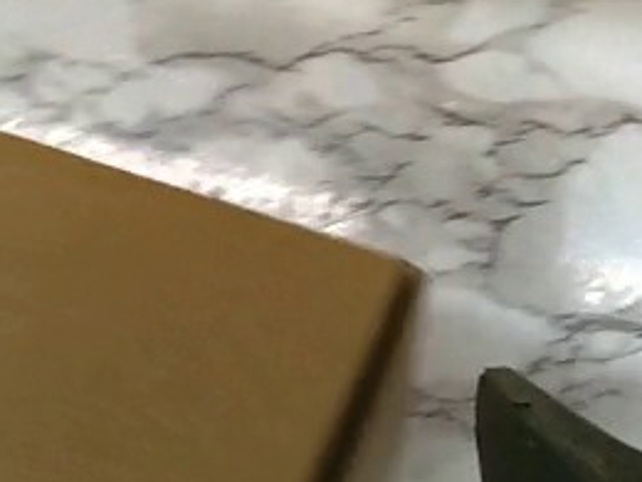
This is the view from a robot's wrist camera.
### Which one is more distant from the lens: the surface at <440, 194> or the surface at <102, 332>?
Farther: the surface at <440, 194>

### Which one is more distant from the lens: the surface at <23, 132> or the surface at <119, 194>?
Farther: the surface at <23, 132>

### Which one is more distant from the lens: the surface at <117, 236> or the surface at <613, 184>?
Farther: the surface at <613, 184>

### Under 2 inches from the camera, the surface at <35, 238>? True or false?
false

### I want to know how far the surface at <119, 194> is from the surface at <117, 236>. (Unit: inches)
I'd say 0.2 inches.

